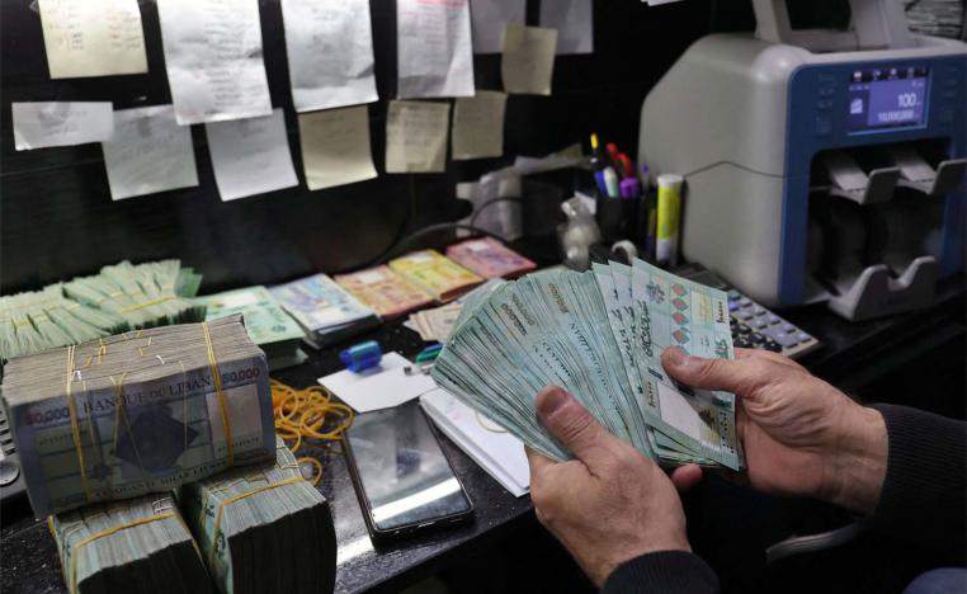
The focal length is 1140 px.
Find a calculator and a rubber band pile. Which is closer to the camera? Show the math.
Calculator: pixel (755, 320), depth: about 112.2 cm
Rubber band pile: pixel (307, 418), depth: about 100.1 cm
Depths: 100.1 < 112.2
Closer to the camera: rubber band pile
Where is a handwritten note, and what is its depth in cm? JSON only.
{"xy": [61, 123], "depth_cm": 103.8}
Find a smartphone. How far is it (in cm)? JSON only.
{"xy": [402, 474], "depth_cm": 91.8}
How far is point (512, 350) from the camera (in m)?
0.83
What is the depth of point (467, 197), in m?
1.33
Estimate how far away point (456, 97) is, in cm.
126.3
